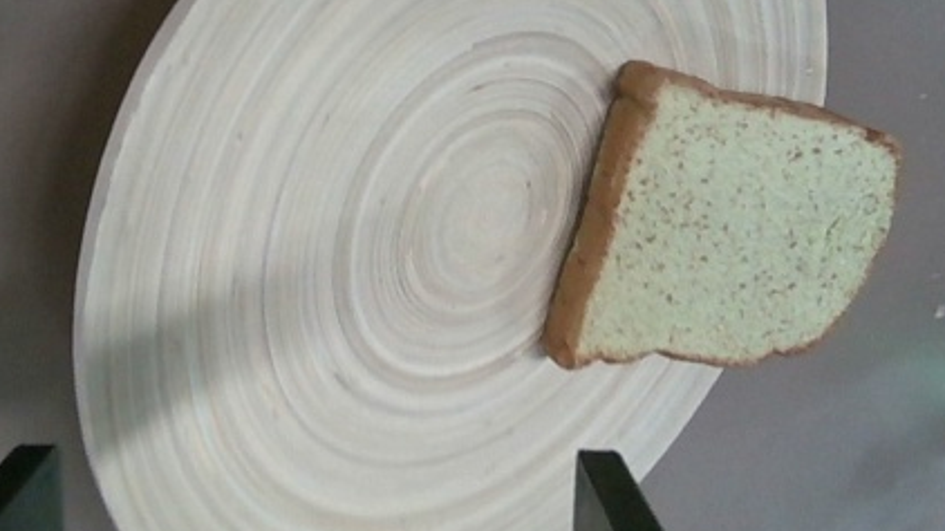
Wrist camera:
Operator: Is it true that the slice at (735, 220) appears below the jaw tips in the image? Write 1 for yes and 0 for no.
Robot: 0
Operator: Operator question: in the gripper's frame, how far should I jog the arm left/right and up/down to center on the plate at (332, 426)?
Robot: 4 millimetres to the left; 40 millimetres down
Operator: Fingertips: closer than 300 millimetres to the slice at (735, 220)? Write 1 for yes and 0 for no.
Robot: 1
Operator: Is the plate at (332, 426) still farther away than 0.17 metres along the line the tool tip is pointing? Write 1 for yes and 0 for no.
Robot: 0
